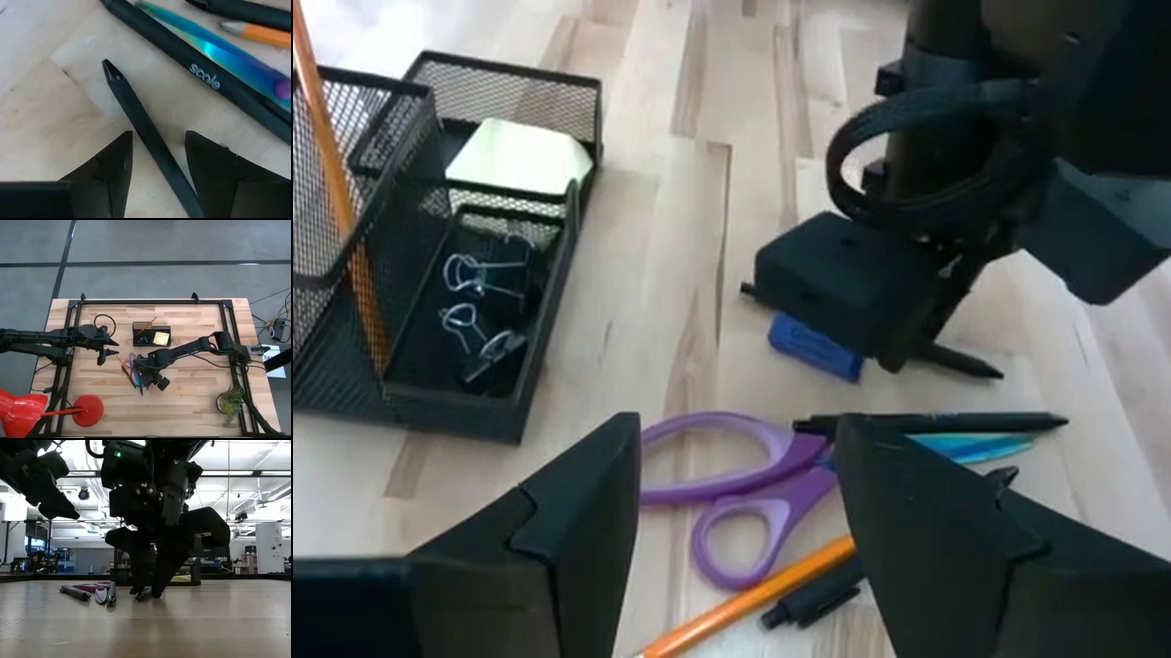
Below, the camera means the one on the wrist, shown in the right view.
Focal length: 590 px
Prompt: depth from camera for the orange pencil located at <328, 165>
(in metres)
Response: Around 0.218 m.

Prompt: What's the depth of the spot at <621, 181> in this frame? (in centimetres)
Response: Somewhere near 34.9 cm.

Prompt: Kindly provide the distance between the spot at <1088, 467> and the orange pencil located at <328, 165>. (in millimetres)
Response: About 356 mm.

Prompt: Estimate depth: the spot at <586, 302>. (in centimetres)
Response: Approximately 29.1 cm.

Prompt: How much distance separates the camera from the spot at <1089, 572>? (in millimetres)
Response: 52 mm.

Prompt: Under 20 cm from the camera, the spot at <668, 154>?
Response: Nope.

